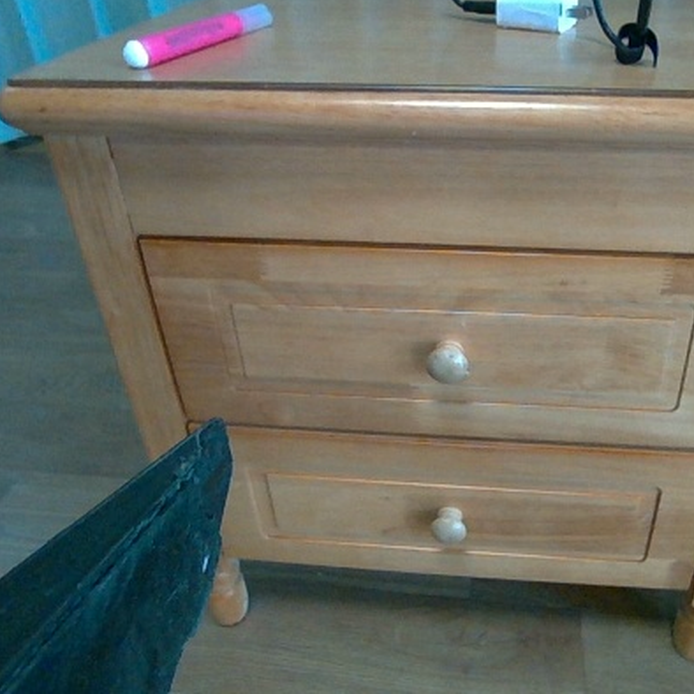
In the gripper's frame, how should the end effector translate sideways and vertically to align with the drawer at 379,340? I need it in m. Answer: Left: 0.05 meters; down: 0.17 meters
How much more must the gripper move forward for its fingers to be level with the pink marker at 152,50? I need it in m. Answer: Roughly 0.30 meters
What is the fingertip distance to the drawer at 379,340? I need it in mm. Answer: Roughly 325 millimeters
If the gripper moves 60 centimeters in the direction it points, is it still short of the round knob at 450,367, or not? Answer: No
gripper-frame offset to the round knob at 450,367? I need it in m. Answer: Left: 0.01 meters; down: 0.18 meters; forward: 0.26 meters
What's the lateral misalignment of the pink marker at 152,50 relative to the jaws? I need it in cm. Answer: Left: 16 centimeters
